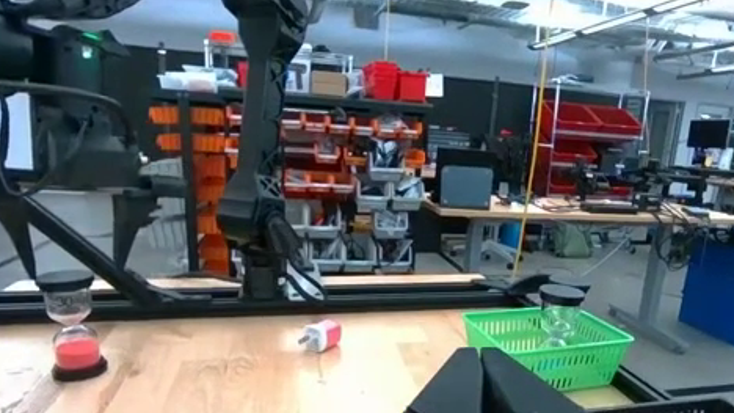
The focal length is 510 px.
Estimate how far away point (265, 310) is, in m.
0.683
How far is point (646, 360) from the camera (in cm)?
268.6
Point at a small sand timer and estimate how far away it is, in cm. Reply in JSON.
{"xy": [65, 285], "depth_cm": 46.7}
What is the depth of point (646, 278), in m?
3.000
